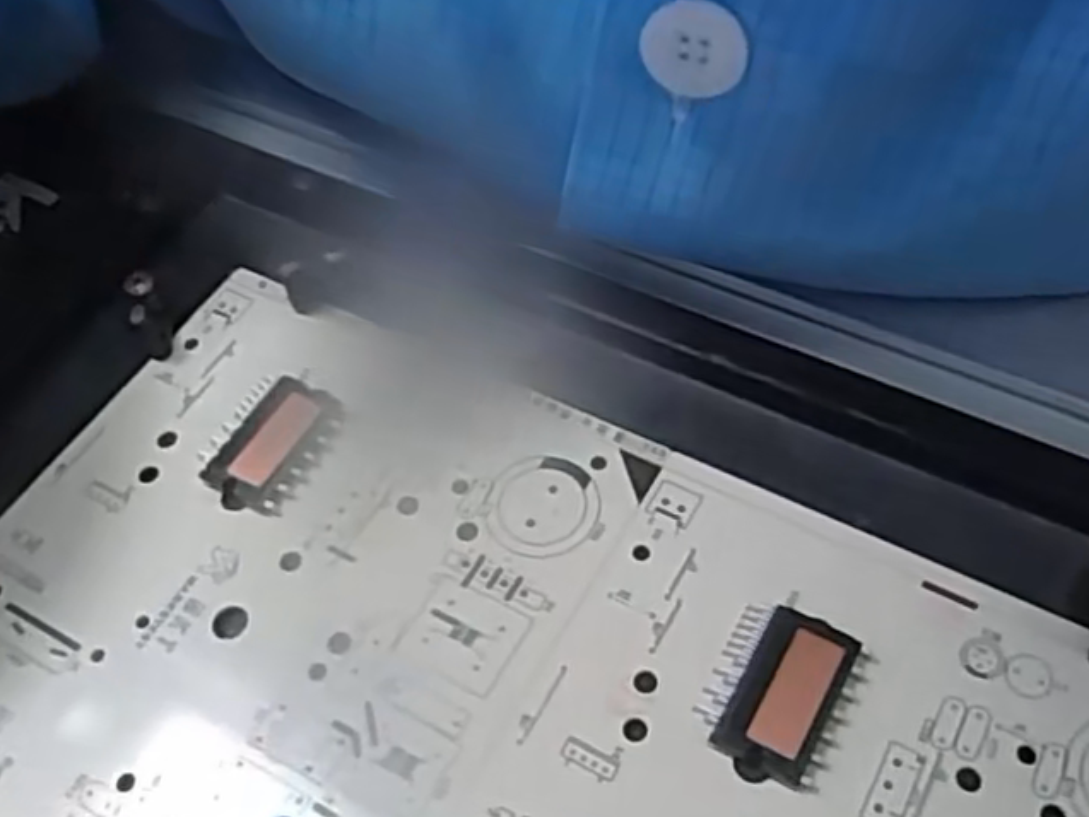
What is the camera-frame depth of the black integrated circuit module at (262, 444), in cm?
24.7
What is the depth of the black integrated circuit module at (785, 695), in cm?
20.7
